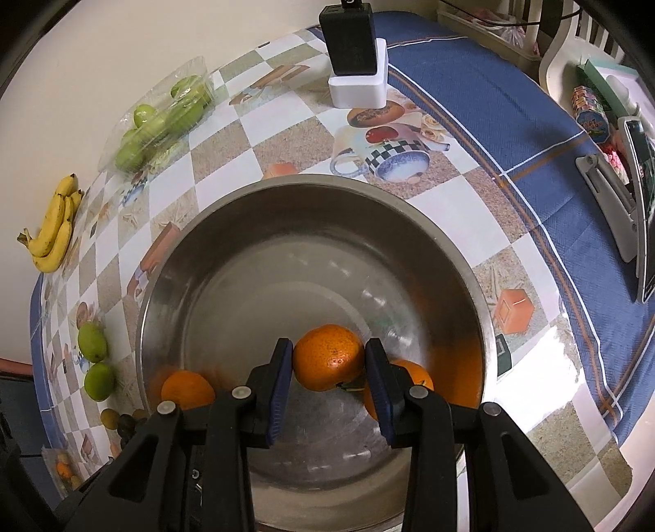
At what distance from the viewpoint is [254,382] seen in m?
0.087

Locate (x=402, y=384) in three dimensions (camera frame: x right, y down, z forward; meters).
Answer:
(0.028, 0.038, 0.084)

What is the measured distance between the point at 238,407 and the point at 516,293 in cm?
16.7

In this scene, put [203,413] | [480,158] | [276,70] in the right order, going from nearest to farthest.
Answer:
[203,413] → [480,158] → [276,70]

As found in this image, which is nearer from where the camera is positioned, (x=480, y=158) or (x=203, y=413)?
(x=203, y=413)

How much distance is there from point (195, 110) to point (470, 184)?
0.979 feet

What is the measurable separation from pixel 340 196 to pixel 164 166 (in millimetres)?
240

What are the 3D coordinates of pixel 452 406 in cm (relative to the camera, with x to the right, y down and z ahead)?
(4.5, 4.5, 7.4)

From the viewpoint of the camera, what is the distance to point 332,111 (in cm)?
19.5

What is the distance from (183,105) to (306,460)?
36.1 cm

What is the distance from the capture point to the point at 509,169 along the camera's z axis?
5.77 inches

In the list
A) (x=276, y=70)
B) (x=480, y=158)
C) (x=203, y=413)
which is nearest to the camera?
(x=203, y=413)

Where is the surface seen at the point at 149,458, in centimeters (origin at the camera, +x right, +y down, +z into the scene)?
(-5.4, 5.4, 4.7)

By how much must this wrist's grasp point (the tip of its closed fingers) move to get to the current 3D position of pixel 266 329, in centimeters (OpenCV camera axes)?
(-4.1, -0.4, 3.4)

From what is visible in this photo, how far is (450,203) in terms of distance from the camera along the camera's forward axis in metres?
0.152

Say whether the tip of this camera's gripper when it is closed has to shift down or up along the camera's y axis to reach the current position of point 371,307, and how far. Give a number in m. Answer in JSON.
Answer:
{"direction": "up", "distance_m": 0.021}

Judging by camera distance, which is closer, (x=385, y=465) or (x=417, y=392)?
(x=417, y=392)

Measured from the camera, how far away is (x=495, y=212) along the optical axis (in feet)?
0.469

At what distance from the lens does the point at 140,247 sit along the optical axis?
213mm

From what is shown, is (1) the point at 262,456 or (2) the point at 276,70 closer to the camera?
(1) the point at 262,456

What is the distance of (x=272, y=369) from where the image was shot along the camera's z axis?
0.307 feet

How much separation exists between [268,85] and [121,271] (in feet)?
0.903

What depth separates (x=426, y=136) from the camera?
0.167 meters

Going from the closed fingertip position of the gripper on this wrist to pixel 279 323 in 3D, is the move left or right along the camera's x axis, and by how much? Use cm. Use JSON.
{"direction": "left", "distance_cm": 3.2}

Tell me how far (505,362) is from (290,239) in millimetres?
166

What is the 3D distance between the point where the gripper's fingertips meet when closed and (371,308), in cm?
3.9

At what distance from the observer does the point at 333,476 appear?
13.2 centimetres
